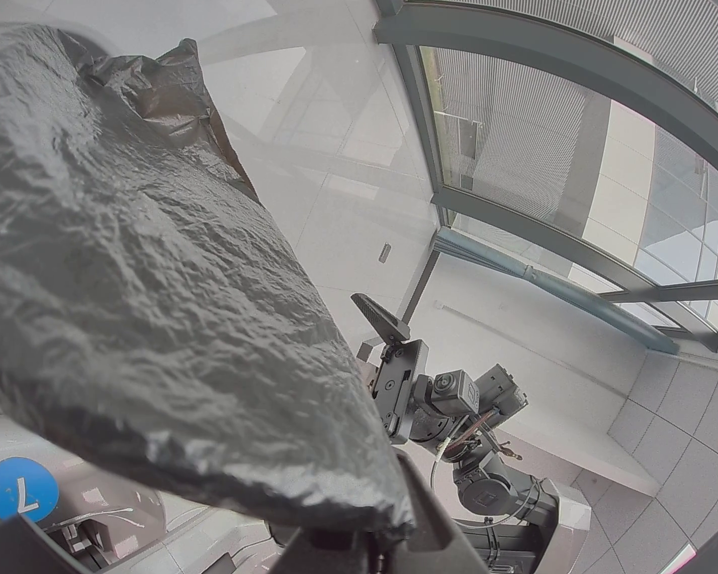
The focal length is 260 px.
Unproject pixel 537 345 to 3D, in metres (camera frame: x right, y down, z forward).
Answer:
(1.882, 0.582, 2.355)

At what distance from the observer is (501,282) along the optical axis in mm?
2594

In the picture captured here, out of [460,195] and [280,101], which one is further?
[460,195]

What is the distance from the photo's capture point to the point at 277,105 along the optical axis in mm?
528

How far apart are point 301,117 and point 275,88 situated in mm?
115

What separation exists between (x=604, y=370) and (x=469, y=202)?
235.4cm

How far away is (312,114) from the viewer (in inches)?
24.91

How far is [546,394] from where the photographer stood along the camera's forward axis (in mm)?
2223

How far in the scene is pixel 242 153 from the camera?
1.691 feet

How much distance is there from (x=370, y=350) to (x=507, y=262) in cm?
165.0

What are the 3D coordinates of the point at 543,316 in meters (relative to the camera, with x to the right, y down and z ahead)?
(1.945, 0.266, 2.375)

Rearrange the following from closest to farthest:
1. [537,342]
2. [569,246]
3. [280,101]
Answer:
[280,101]
[569,246]
[537,342]

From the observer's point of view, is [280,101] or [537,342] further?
[537,342]

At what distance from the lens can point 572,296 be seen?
2090mm

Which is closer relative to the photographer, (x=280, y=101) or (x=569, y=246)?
(x=280, y=101)

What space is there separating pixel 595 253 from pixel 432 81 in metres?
1.639

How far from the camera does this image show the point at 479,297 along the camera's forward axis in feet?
8.739

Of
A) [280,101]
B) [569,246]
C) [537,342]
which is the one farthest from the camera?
[537,342]

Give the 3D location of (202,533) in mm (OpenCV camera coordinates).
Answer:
(-204, 301, 212)

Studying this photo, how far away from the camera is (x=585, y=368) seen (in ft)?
6.938

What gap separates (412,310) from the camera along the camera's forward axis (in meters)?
2.899

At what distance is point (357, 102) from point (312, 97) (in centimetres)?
21.7

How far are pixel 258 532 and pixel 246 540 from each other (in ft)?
0.067
